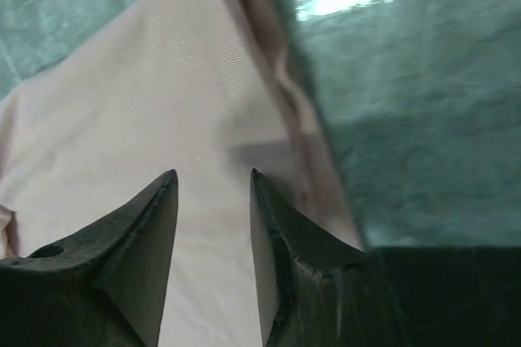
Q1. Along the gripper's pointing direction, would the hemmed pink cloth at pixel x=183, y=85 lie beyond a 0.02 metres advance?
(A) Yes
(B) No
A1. A

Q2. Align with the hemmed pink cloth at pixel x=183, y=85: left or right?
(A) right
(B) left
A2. B

